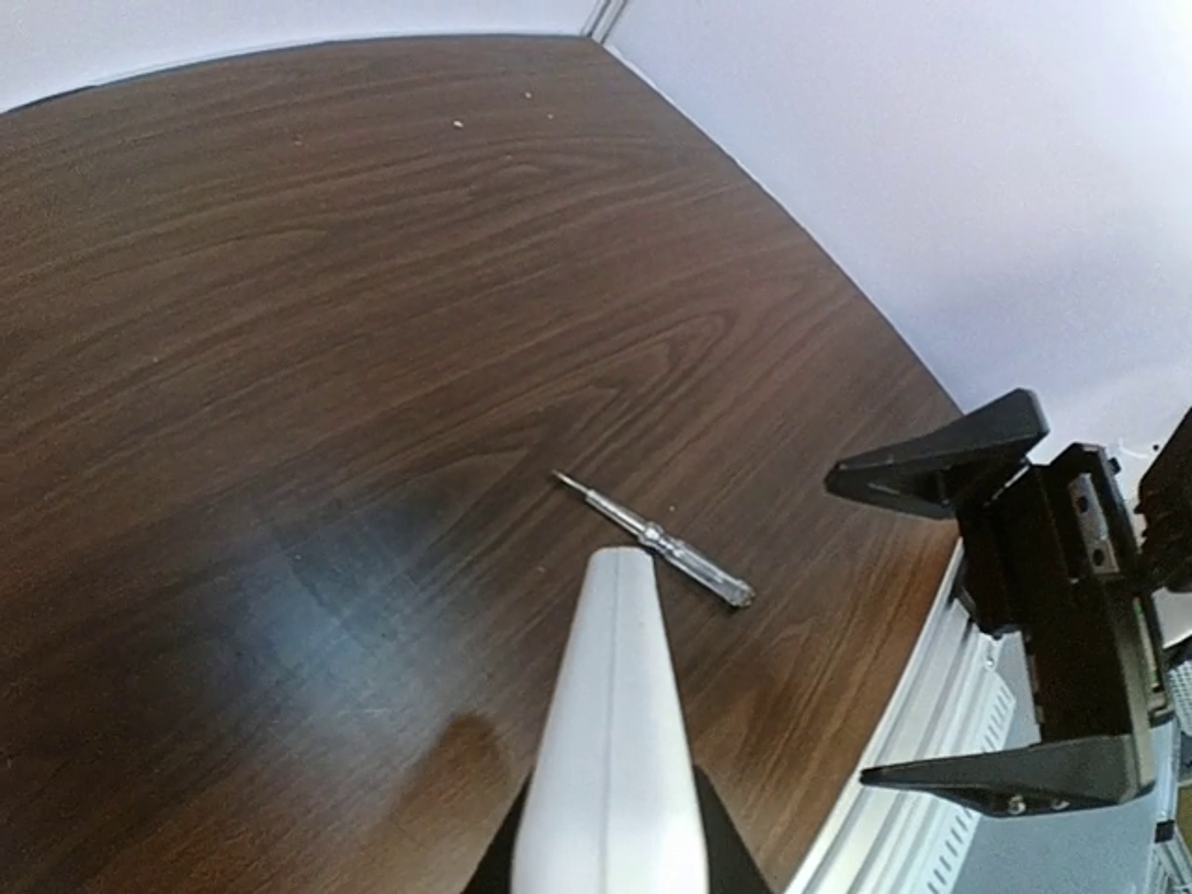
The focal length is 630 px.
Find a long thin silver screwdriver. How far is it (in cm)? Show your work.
Location: (690, 559)
Endpoints: (557, 471), (750, 602)
Size in pixels = √((750 - 557)² + (602 - 471)²) = 233 px
True size ≈ 12.9 cm
Depth = focal length · true size / size in pixels = 630 · 12.9 / 233 = 34.9 cm
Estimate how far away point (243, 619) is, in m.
0.23
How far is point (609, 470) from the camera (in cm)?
35.3
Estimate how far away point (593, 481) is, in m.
0.34
